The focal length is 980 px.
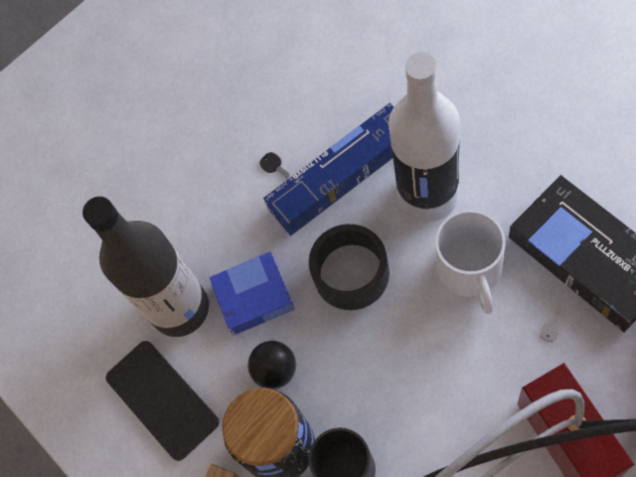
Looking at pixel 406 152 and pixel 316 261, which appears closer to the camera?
pixel 406 152

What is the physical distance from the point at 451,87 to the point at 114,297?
1.669ft

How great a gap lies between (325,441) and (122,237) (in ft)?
1.055

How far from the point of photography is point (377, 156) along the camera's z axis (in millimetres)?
1213

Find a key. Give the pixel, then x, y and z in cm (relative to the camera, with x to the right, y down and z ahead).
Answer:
[272, 164], at (-5.8, -9.5, 126.4)

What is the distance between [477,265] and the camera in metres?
1.177

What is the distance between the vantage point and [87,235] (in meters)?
1.264

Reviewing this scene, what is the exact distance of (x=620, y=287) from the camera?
1109 millimetres

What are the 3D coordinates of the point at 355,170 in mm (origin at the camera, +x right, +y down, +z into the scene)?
(46, -84, 1208)

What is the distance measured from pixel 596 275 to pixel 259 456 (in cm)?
43.4

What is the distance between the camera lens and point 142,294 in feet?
3.438

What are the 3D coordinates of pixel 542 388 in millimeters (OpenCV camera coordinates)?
(236, 157, 1032)

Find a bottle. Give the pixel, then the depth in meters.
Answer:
(147, 270), 1.016 meters

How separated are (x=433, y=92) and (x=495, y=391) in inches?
14.26

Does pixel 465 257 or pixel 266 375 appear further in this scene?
pixel 465 257

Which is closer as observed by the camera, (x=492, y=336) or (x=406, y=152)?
(x=406, y=152)

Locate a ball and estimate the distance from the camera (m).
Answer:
(271, 365), 1.110 m

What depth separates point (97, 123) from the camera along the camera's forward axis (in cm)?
132.5

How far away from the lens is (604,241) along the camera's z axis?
3.712 feet

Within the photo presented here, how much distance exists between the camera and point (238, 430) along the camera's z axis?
3.338 ft
